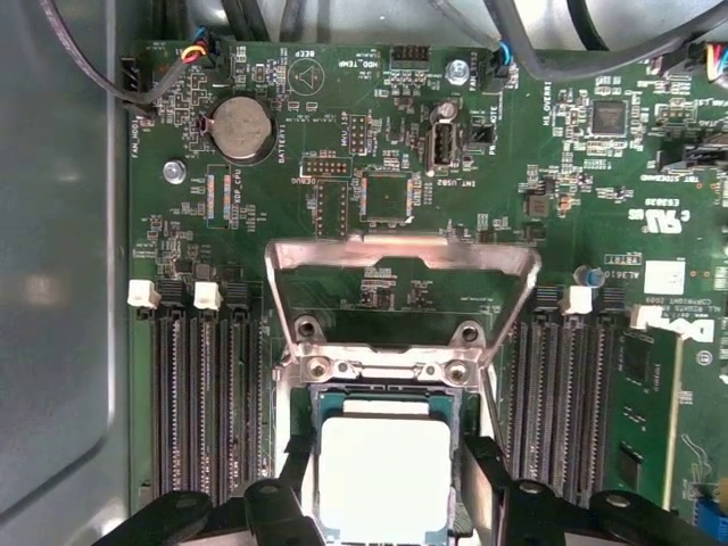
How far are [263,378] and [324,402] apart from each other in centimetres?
2.3

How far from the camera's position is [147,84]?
0.15m

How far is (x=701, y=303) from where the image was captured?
15.5 centimetres

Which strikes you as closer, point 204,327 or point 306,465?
point 306,465

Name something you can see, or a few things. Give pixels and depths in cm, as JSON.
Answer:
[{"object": "round coin battery", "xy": [241, 125], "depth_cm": 14.8}]

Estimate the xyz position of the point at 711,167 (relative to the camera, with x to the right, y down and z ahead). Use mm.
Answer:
(119, -38, 152)

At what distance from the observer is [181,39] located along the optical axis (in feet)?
0.55

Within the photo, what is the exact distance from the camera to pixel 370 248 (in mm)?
154

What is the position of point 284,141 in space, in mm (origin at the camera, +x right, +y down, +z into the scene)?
(-27, -47, 154)

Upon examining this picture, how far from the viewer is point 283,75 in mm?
152

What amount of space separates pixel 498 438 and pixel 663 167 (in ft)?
0.36

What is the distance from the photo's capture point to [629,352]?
14.3 centimetres

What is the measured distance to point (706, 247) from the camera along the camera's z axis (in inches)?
6.07

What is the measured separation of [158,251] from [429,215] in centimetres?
9.5

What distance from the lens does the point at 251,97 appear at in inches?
5.98

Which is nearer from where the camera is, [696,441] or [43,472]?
[43,472]

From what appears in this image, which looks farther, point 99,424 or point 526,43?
point 99,424

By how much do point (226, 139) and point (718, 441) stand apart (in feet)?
0.66
